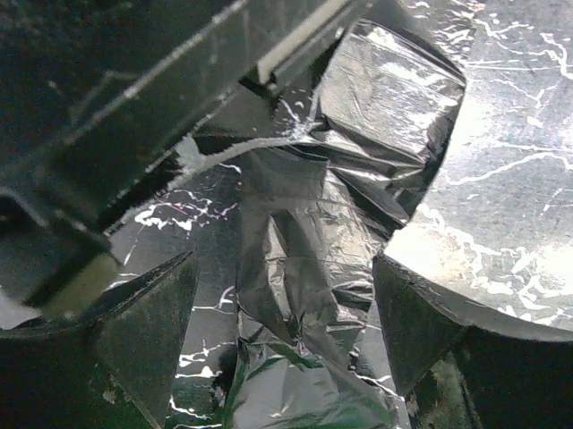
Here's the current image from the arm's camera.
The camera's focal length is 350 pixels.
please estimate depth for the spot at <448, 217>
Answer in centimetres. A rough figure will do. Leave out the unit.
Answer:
20
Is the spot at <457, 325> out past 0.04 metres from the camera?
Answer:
yes
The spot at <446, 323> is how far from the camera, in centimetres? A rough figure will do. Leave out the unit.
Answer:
8
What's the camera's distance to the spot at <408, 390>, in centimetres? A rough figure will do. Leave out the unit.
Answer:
11
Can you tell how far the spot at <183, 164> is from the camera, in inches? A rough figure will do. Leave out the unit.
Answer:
3
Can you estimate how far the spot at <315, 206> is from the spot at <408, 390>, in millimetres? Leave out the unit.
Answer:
99
